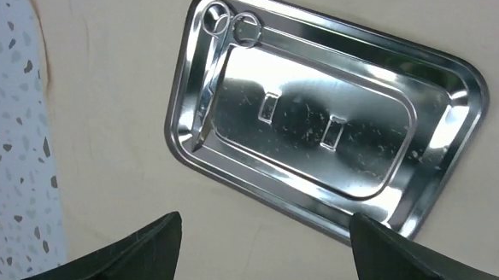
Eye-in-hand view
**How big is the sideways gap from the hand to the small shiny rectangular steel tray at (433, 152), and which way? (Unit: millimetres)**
125 millimetres right.

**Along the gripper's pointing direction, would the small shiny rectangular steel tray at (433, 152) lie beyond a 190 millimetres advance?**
No.

